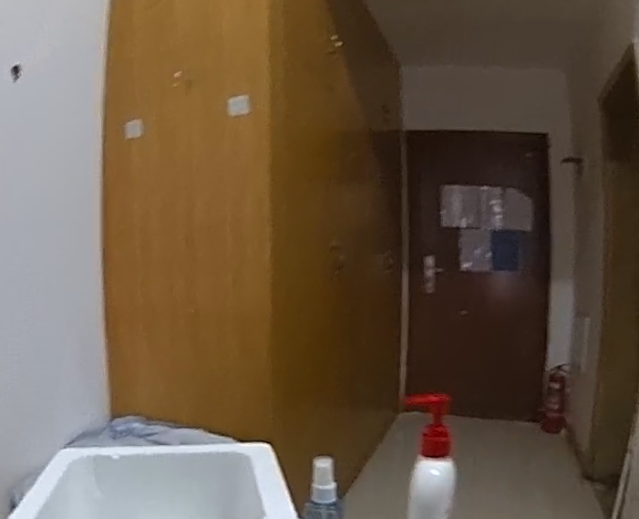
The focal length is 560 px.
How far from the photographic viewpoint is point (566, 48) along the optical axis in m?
3.322

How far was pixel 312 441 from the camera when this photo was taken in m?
1.944

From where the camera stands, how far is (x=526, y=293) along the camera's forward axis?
3.759m

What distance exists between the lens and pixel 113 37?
1.748 metres

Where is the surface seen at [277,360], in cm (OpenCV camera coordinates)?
(-12.2, 29.5, 161.3)

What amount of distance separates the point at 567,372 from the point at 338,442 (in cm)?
205.5

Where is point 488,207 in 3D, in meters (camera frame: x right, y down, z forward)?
(1.187, -0.407, 3.853)

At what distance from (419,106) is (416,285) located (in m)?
1.338

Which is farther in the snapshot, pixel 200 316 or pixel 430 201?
pixel 430 201

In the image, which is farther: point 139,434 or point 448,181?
point 448,181

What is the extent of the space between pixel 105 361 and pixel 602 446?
8.025ft

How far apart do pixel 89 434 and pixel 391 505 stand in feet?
4.640

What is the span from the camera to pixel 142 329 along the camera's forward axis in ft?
5.586

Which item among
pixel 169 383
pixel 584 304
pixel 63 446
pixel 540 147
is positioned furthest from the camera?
pixel 540 147

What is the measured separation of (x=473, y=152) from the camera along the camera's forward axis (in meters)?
3.896

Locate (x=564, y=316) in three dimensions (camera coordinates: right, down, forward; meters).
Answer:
(1.729, 0.323, 3.672)

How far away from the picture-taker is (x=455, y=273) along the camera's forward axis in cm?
390.6

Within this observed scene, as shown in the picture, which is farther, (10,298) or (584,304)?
(584,304)

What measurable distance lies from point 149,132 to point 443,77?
9.390 feet

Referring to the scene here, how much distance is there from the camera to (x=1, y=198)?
1.327 meters

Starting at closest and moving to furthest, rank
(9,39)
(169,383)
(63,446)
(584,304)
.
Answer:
1. (9,39)
2. (63,446)
3. (169,383)
4. (584,304)

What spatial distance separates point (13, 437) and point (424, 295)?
3.104 m

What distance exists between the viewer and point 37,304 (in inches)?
56.75
